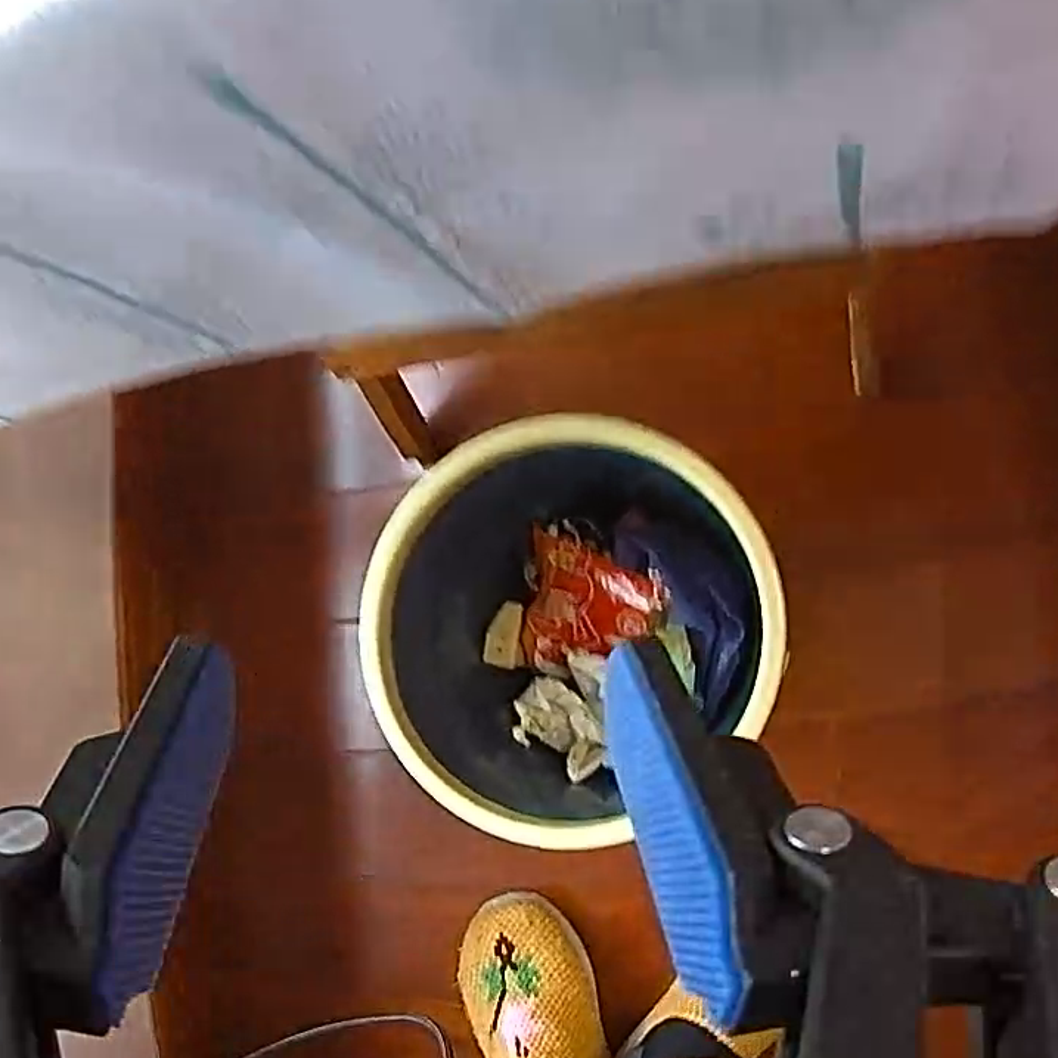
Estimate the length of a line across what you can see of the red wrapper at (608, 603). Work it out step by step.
Actual size ≈ 8.9 cm
Endpoints: (534, 595), (664, 609)
Apparent size = √((664 − 534)² + (609 − 595)²) = 131 px
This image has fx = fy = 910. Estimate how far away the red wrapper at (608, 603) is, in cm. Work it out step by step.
Distance = focal length × actual size ÷ apparent size = 910 × 8.9 ÷ 131 = 61.8 cm
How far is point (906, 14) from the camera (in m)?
0.111
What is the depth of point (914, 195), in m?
0.157
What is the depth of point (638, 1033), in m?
0.607
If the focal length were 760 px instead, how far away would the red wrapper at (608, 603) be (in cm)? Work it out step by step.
Distance = focal length × actual size ÷ apparent size = 760 × 8.9 ÷ 131 = 51.6 cm
